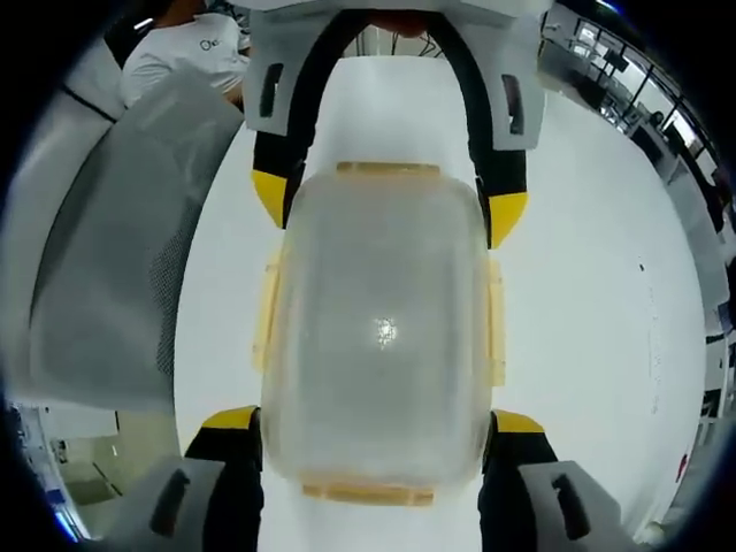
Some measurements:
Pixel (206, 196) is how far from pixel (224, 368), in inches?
8.9
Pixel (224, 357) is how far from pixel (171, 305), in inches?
4.6
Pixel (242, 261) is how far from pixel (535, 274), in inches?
10.6
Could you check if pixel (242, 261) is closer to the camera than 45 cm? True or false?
True.
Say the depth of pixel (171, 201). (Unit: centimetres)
20.4
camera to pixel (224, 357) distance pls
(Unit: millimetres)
176
